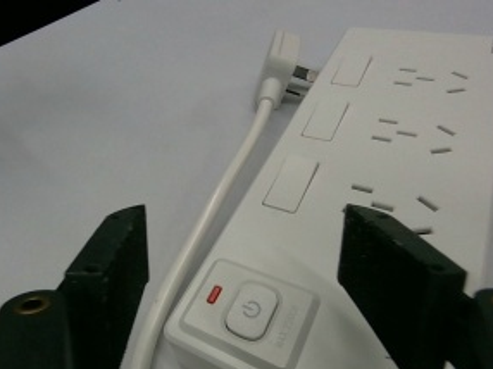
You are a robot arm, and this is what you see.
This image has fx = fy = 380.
(1) Between the strip and the power button located at (252, 307), which has the larger pixel column number, counting from the image's left edge: the power button located at (252, 307) or the strip?
Solution: The strip.
(2) From the camera's view, is the claim 'the power button located at (252, 307) is not left of the strip' mistaken?
Solution: Yes.
(3) With a gradient filter shading the lower part of the frame, which of the power button located at (252, 307) or the strip receives heavier shading?
Solution: The power button.
